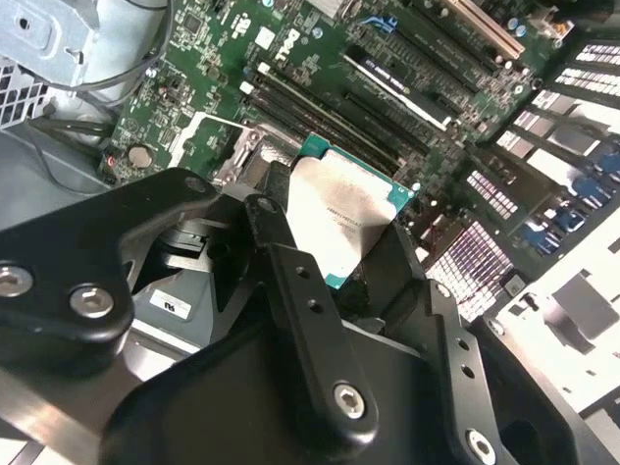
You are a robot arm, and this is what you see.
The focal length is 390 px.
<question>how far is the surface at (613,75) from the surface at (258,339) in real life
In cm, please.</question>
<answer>31.3 cm</answer>
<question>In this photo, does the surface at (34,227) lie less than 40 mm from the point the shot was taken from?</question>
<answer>no</answer>
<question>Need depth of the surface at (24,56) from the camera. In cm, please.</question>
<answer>24.1 cm</answer>
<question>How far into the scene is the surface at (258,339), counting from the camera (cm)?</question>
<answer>7.5 cm</answer>
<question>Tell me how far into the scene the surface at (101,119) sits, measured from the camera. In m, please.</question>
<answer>0.357 m</answer>
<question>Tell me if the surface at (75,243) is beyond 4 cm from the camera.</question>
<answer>yes</answer>
